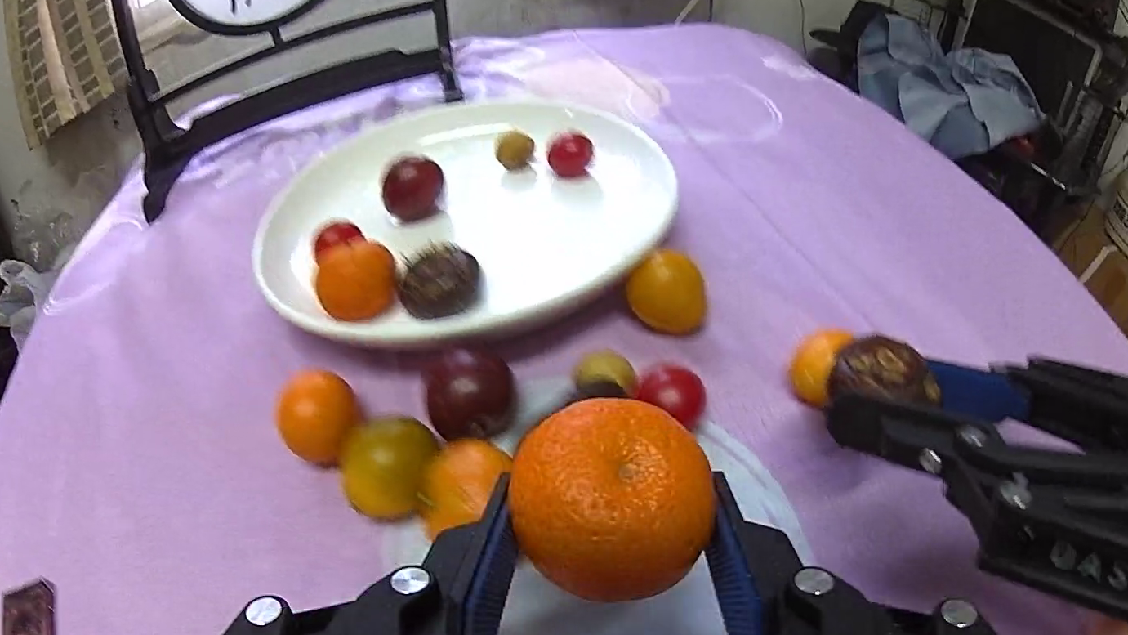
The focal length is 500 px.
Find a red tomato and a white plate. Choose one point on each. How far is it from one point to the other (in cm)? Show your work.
Red tomato: pixel (669, 386), depth ≈ 19.5 cm
White plate: pixel (546, 239), depth ≈ 28.2 cm
Gap across the image ≈ 10.0 cm
Depth gap = 28.2 − 19.5 = 8.7 cm
Total distance = √(gap across the image² + depth gap²) = √(10.0² + 8.7²) = 13.3 cm
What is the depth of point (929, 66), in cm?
81.0
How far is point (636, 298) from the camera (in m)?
0.232
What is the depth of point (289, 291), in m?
0.229
